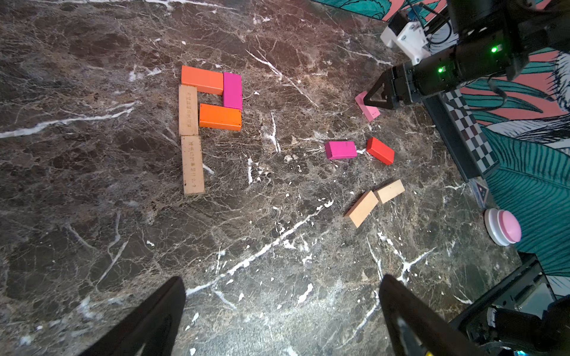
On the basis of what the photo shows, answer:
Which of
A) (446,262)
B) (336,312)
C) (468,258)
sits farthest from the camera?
(468,258)

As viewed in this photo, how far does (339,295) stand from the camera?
0.308m

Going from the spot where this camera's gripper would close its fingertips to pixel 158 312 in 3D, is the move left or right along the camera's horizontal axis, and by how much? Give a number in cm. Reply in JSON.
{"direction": "left", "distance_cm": 4.7}

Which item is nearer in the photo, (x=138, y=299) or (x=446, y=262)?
(x=138, y=299)

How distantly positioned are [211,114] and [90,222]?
186 millimetres

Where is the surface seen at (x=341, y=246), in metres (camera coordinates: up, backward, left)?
(-0.115, -0.333, -0.103)

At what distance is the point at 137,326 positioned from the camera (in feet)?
0.220

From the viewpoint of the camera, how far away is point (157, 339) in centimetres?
8.1

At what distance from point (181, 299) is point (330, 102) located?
40.6 centimetres

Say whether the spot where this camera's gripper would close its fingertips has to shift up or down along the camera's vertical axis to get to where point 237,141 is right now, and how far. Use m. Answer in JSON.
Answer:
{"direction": "up", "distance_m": 0.096}

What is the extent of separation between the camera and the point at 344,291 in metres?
0.313

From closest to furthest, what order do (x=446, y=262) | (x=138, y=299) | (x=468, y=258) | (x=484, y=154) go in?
1. (x=138, y=299)
2. (x=446, y=262)
3. (x=468, y=258)
4. (x=484, y=154)

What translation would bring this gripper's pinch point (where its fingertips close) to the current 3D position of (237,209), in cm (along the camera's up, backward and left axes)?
(0.1, -18.9, 6.1)

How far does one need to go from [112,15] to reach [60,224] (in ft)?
0.918

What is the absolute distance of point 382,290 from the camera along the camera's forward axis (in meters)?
0.094

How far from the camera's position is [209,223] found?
0.266 m

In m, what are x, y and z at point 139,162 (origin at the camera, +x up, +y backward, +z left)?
(0.012, -0.254, 0.178)

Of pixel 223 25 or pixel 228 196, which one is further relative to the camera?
pixel 223 25

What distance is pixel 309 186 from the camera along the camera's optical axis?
34.1 centimetres

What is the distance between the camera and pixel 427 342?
6.5 centimetres

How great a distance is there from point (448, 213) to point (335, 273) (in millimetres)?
345

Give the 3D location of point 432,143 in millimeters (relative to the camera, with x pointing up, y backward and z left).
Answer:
(72, -522, -398)

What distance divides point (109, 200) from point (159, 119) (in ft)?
0.371

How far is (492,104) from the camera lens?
0.601m

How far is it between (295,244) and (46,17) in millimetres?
440

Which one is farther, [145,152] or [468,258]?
[468,258]

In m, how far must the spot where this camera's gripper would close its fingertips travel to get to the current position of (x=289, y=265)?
0.210
